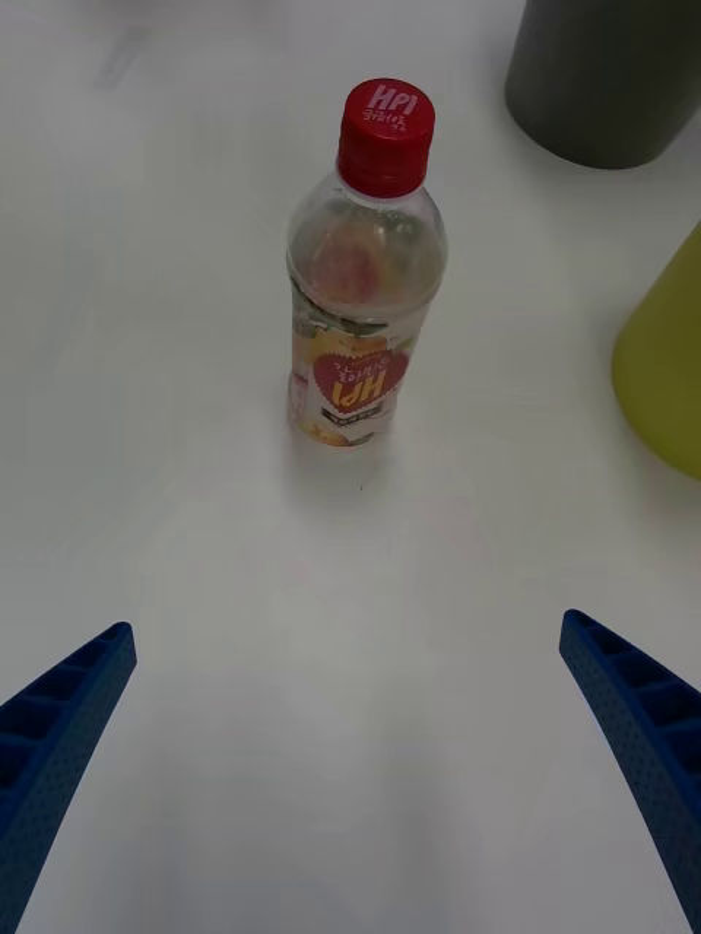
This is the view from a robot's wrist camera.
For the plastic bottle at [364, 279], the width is 64 mm.
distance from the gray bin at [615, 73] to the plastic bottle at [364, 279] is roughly 335 mm
